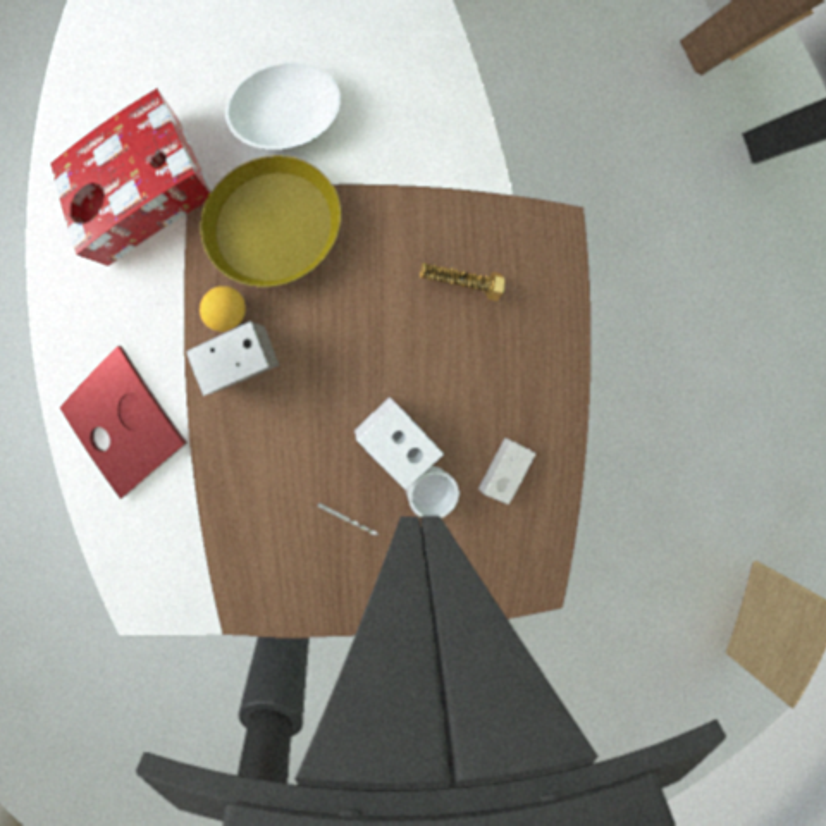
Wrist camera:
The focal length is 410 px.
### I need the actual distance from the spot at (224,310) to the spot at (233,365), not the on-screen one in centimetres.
5 centimetres

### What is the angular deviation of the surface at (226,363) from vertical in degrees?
90°

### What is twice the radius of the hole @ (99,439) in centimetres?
3 centimetres

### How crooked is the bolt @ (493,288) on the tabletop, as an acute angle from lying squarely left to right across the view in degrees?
10°

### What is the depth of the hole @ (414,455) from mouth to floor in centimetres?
2 centimetres

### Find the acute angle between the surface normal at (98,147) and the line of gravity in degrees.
0°

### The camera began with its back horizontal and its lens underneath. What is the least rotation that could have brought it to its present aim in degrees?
13°

